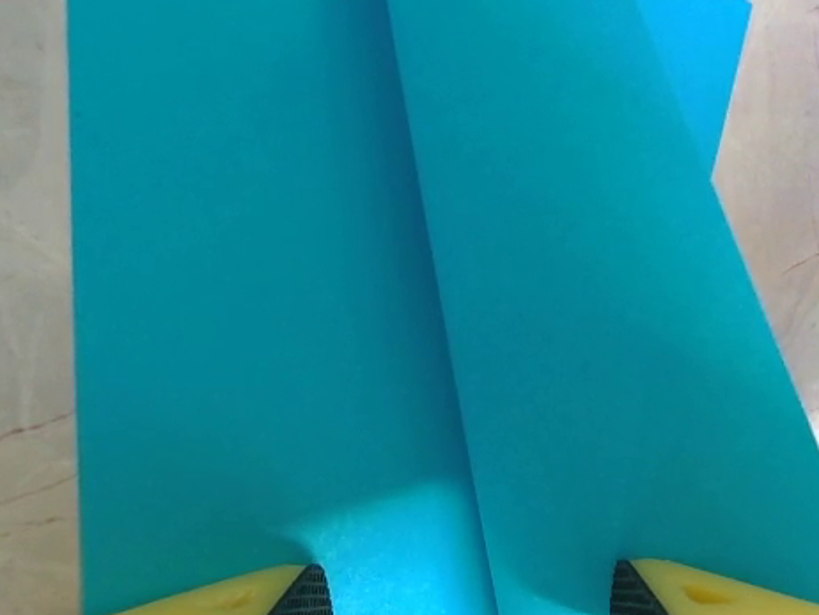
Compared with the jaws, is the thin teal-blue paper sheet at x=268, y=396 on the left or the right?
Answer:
From the hand's current position, the thin teal-blue paper sheet at x=268, y=396 is to the left.
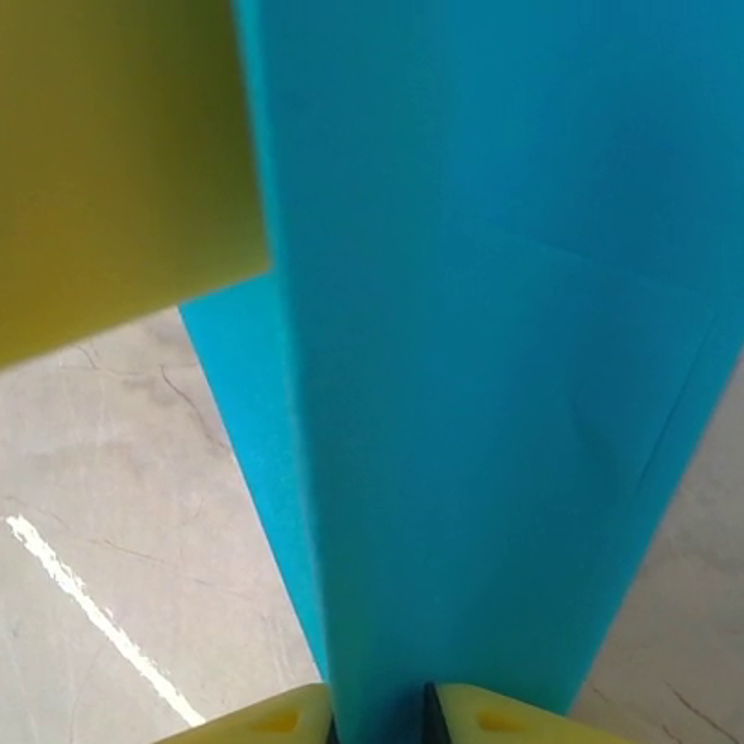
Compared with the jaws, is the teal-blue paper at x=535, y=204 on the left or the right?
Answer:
From the hand's current position, the teal-blue paper at x=535, y=204 is to the right.
